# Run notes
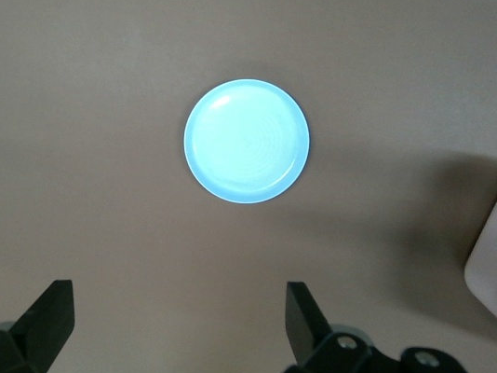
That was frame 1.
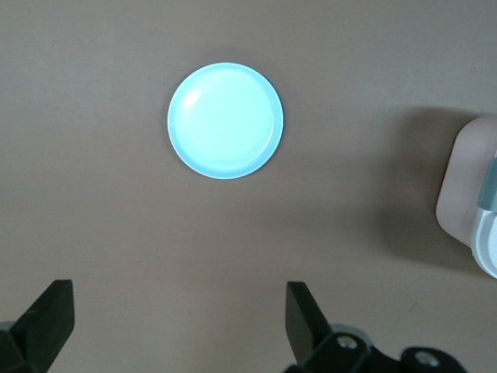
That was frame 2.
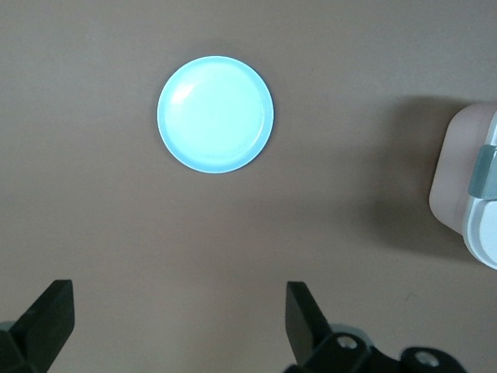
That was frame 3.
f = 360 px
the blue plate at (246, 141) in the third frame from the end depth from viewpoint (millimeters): 548
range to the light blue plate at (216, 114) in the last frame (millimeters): 586
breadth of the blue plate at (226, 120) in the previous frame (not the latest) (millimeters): 187
